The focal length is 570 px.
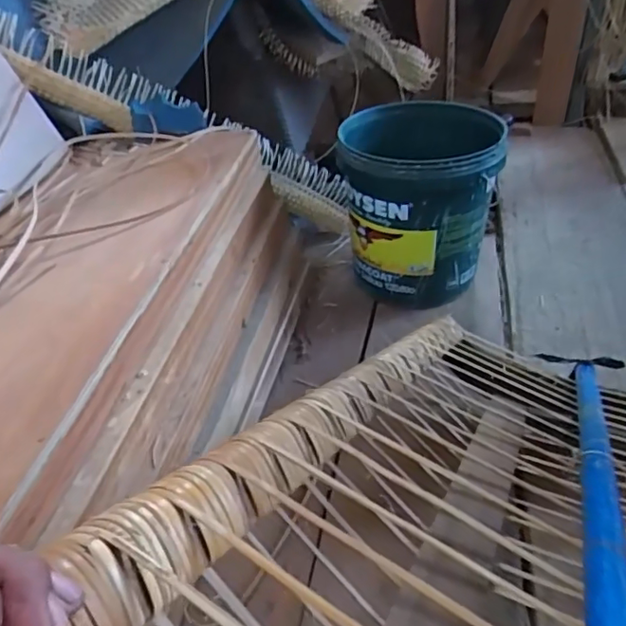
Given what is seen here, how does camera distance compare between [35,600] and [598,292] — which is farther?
[598,292]

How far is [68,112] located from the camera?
3.564ft

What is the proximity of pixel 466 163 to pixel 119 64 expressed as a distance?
688 millimetres

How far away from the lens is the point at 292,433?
385mm

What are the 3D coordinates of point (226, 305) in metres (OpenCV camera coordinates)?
(-0.135, -0.011, 0.895)

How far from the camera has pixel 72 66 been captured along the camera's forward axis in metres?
1.08

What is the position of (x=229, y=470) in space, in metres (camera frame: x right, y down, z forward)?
(-0.046, 0.086, 0.313)

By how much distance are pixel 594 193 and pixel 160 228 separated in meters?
1.25

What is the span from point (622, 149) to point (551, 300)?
0.86m

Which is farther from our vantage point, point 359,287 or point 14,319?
point 359,287

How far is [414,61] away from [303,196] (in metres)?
0.48

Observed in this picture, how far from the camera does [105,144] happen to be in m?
1.08

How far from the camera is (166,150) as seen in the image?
1063 millimetres

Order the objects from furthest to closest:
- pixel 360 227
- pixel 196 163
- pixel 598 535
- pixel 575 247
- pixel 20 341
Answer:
1. pixel 575 247
2. pixel 360 227
3. pixel 196 163
4. pixel 20 341
5. pixel 598 535

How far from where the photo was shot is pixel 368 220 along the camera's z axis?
3.597 ft

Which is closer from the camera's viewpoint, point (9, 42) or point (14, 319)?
point (14, 319)

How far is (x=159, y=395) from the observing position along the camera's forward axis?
0.70 m

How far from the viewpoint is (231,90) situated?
1342 mm

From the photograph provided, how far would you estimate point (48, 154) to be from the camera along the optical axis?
101.0cm

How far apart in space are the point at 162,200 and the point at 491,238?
855 mm

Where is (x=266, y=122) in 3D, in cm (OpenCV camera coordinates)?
(-11.8, -47.9, 144.6)

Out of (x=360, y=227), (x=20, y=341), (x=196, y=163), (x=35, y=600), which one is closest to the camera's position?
(x=35, y=600)

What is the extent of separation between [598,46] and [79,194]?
6.093ft
